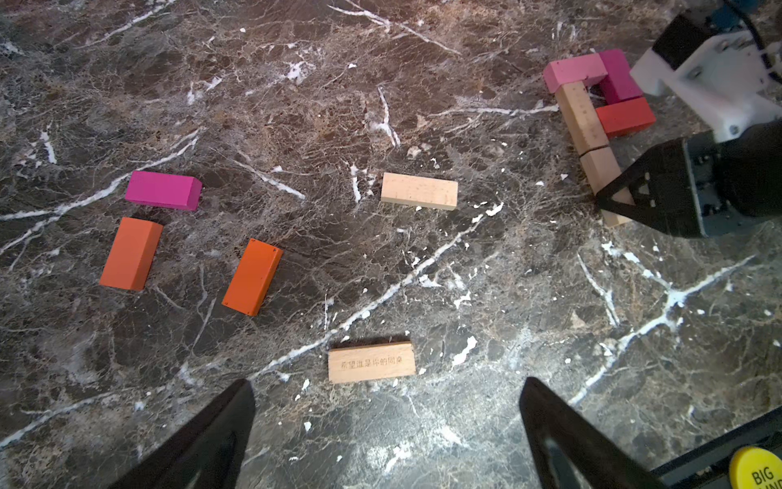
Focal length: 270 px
> Which is closer to your fingertips, the magenta block at (x=620, y=89) or the lettered tan plank at (x=370, y=362)?
the lettered tan plank
> Is the pink block at (x=153, y=189) left or right of the robot hand?
left
